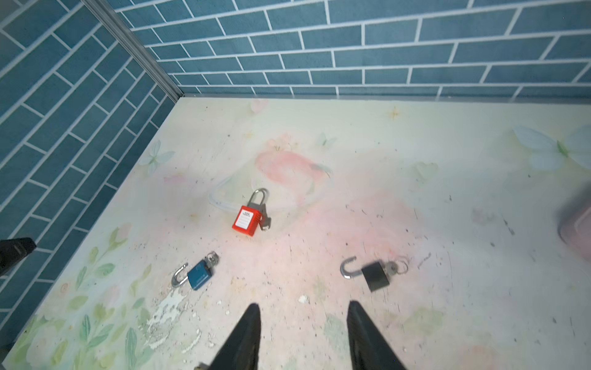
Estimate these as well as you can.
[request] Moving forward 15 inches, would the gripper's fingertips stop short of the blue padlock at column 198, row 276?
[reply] No.
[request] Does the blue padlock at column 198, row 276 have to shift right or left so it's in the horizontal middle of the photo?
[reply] right
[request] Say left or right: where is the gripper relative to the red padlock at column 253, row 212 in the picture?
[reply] right
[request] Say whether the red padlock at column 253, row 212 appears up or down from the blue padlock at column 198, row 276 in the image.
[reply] up
